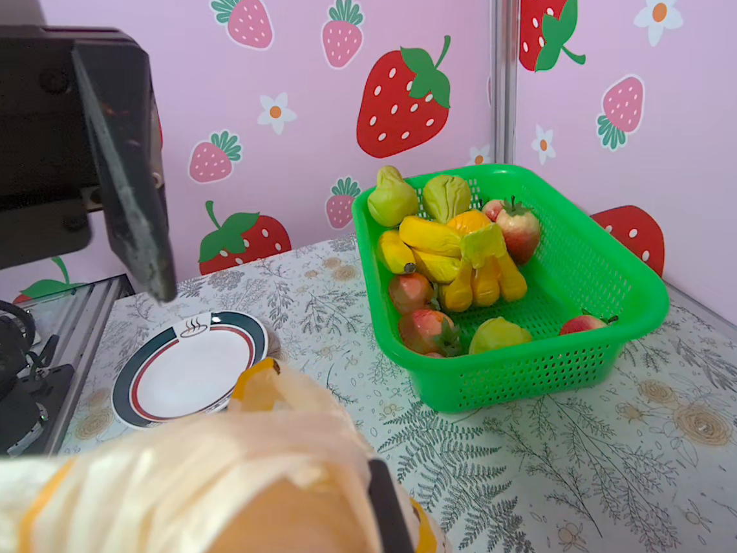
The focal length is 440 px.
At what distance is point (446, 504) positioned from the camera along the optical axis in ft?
1.229

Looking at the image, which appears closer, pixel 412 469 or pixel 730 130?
pixel 412 469

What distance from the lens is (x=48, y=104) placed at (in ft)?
0.426

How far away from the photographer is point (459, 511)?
0.368 meters

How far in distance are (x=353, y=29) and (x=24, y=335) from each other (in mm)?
588

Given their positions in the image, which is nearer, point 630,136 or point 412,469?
point 412,469

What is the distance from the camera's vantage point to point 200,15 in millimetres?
600

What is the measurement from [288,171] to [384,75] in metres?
0.226

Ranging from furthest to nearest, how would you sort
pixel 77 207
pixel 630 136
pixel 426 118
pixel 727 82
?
pixel 426 118 > pixel 630 136 > pixel 727 82 > pixel 77 207

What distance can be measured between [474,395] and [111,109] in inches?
14.65

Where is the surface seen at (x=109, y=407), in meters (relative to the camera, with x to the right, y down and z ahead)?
(-0.301, 0.140, 0.513)

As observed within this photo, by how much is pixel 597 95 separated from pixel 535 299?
11.49 inches

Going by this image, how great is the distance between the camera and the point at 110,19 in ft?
1.877

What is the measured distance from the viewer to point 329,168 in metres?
0.763

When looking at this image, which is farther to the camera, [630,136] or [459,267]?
[630,136]

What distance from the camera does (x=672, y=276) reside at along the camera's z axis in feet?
1.837

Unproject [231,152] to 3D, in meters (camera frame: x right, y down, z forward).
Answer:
(-0.228, -0.194, 0.702)

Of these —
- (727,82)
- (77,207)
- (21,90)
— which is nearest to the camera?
(21,90)

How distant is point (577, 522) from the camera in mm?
349

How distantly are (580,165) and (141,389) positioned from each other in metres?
0.676

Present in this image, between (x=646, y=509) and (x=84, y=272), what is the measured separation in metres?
0.823

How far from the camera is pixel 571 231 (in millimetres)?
511

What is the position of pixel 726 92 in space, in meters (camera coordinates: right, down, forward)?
(0.369, -0.179, 0.437)
